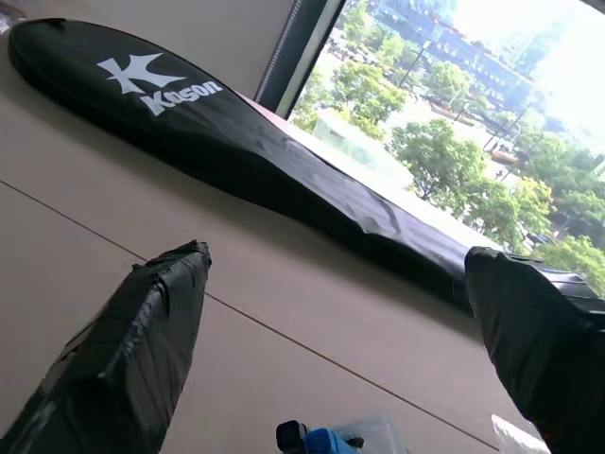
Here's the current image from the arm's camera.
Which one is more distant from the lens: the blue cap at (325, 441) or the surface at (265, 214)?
the surface at (265, 214)
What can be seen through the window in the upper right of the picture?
Green trees and an outdoor city area are visible through the window.
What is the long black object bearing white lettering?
It appears to be a long, padded black cover or case with the brand name "Koson" on it.
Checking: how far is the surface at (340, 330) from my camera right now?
0.31 metres
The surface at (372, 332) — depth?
0.32 metres
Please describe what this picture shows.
The picture shows a tilted view of a pale surface beside a window, with a long black branded object lying across it, two black-wrapped gripper fingers in the foreground, and a few small black and blue items at the bottom edge.
